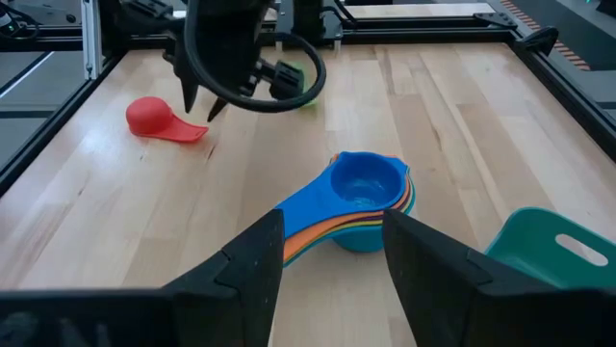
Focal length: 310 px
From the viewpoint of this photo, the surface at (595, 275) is 246mm away.
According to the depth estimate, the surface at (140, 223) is 324mm from the camera.
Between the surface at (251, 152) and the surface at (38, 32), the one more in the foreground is the surface at (251, 152).
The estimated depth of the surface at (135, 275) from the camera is 285mm.
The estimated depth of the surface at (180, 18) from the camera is 288mm.
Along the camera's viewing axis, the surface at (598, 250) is 239mm out.
